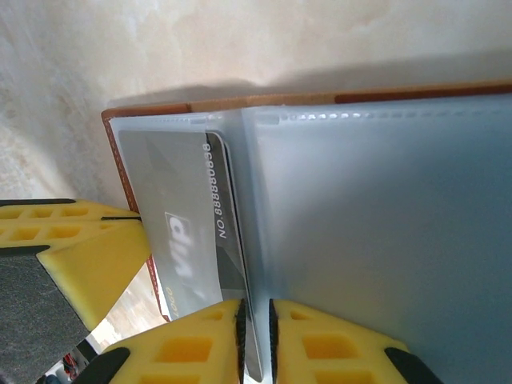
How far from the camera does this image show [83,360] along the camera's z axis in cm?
33.1

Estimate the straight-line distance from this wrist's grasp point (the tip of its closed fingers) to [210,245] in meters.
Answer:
0.03

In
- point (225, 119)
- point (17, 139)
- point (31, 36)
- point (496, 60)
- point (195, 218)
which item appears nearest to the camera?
point (496, 60)

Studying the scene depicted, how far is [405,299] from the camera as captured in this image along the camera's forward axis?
6.3 cm

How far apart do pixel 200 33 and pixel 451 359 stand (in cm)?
9.4

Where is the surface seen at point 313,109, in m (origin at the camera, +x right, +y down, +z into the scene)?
(0.011, -0.017, 0.062)

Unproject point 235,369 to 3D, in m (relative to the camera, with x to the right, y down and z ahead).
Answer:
(-0.005, 0.045, 0.080)

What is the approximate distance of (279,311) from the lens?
0.08 meters

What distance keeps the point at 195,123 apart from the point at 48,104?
4.91 inches

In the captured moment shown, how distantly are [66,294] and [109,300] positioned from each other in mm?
15

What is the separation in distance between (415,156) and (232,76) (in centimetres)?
4.9

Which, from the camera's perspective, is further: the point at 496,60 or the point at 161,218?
the point at 161,218

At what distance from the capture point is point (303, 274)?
0.08 m

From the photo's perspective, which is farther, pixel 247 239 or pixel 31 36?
pixel 31 36

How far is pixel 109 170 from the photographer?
5.74 inches

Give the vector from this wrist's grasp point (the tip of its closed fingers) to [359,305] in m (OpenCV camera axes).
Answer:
(0.023, -0.011, -0.023)

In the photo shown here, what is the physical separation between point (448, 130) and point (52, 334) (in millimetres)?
130

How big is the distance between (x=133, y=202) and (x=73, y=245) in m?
0.04

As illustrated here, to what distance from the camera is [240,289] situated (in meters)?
0.10

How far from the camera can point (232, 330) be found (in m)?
0.07

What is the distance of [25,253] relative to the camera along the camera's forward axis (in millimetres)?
97

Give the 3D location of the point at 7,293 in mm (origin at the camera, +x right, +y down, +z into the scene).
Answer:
(-78, 31, 98)

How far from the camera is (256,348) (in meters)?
0.10

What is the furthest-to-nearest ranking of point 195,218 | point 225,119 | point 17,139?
point 17,139
point 195,218
point 225,119

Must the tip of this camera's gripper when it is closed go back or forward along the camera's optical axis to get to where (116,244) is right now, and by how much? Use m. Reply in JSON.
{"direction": "forward", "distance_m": 0.025}

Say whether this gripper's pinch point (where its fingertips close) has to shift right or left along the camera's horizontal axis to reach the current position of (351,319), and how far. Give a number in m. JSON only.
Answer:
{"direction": "right", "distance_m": 0.022}

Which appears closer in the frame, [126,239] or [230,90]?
[230,90]
